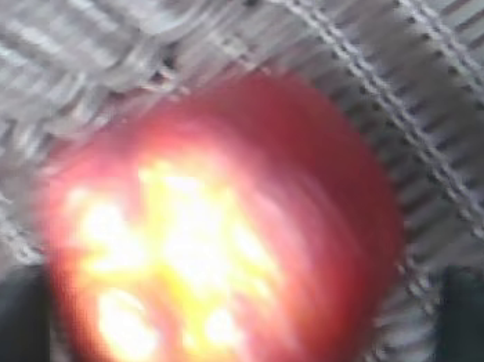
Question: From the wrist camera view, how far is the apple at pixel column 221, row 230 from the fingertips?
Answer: Something like 3.0 centimetres.

